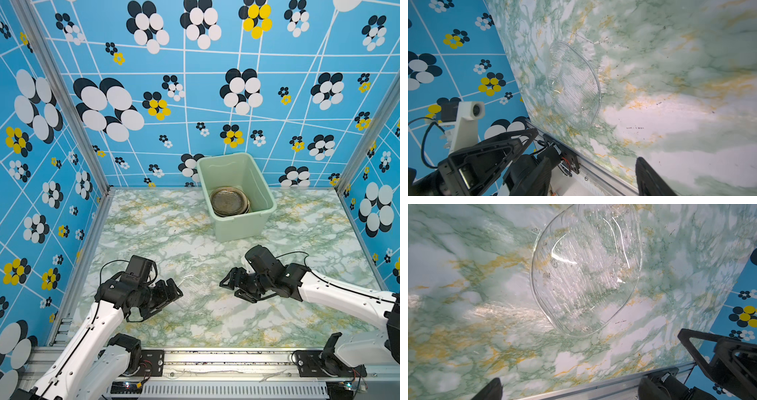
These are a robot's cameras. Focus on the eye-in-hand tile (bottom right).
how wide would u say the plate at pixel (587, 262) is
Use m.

about 0.167 m

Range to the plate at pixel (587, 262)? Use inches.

about 7.2 in

